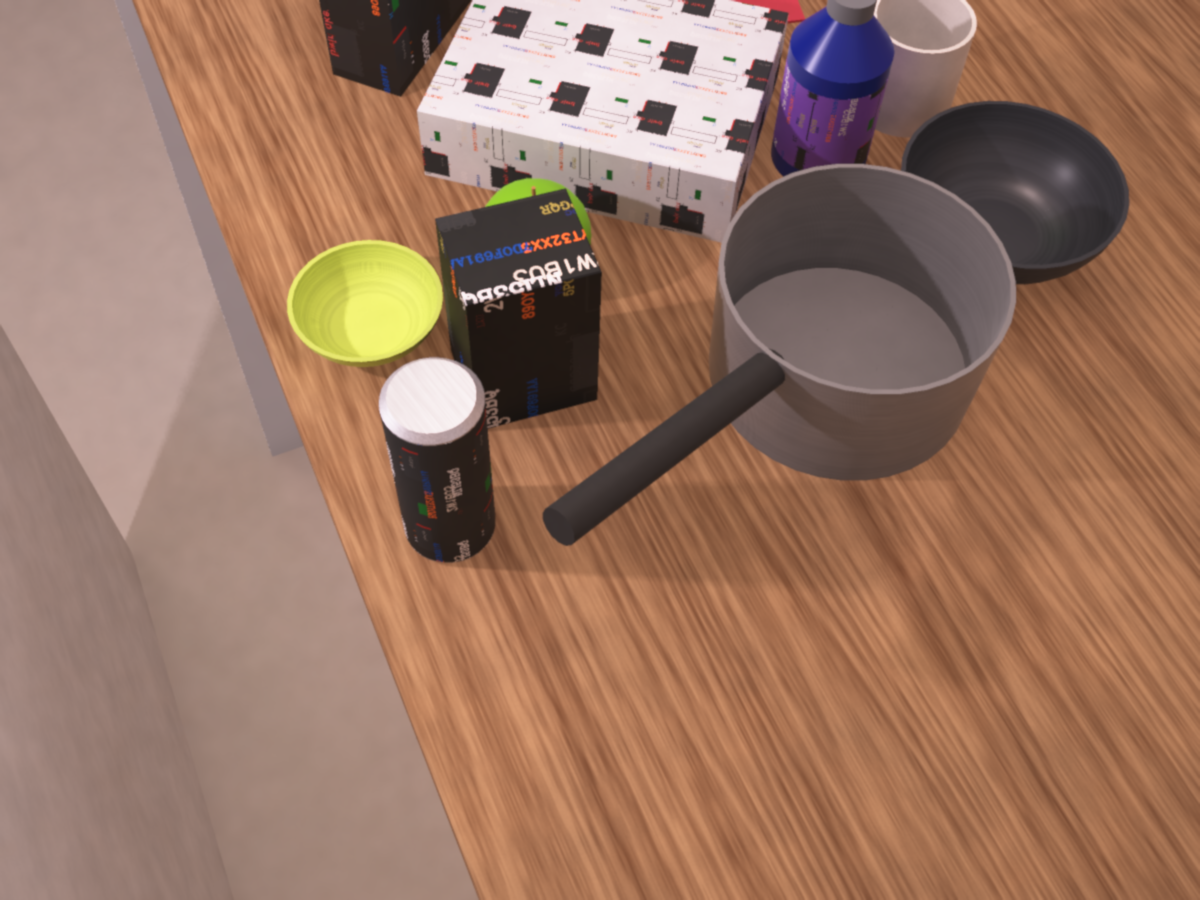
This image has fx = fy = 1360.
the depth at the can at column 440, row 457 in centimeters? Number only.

68

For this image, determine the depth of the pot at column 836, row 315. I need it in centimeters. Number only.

88

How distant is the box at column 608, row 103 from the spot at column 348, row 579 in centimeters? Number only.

102

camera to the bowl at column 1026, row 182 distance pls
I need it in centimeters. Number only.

93

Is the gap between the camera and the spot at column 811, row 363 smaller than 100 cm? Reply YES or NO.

YES.

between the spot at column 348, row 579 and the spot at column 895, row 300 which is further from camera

spot at column 348, row 579

